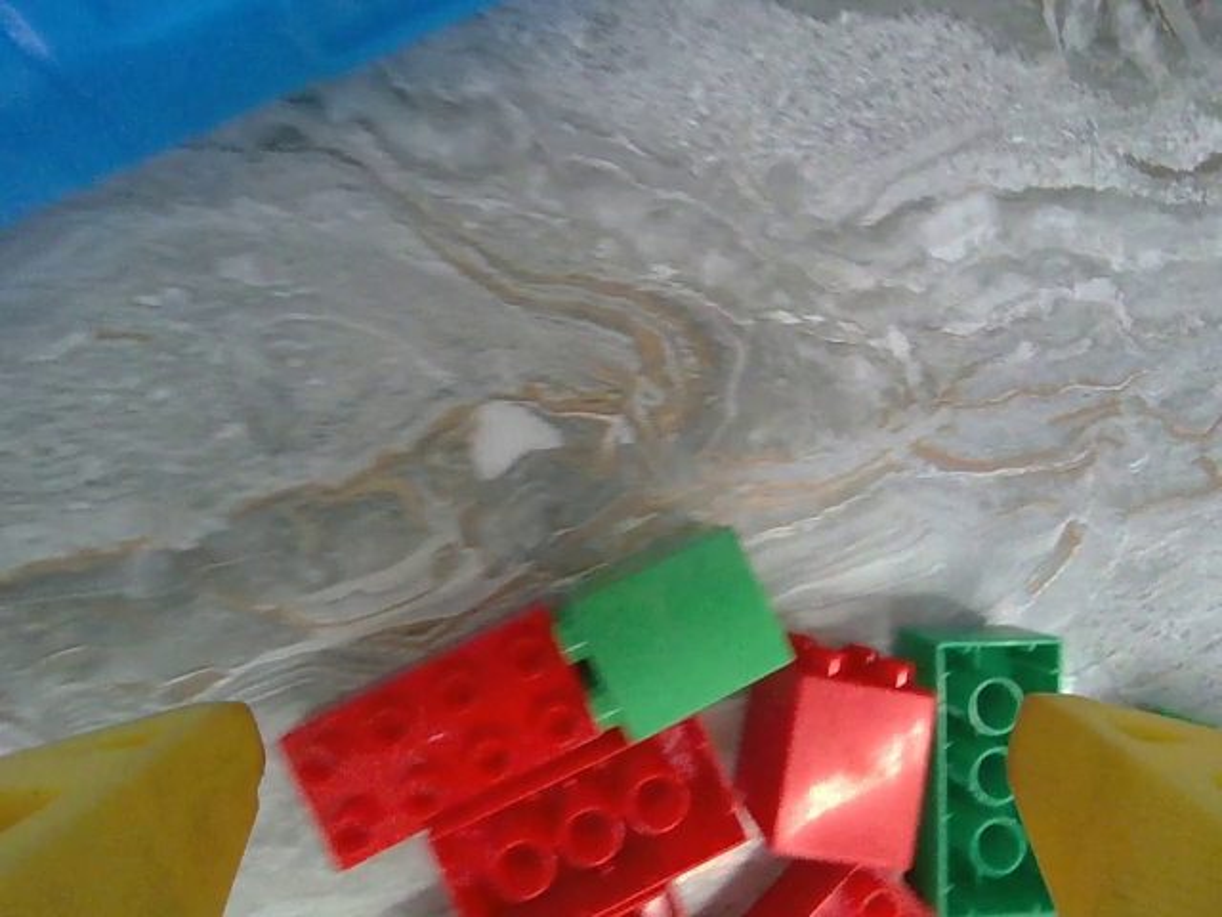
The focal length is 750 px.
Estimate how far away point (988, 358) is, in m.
0.20
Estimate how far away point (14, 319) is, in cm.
17.3
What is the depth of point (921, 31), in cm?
20.3
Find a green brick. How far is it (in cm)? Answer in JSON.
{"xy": [673, 625], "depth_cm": 15.5}
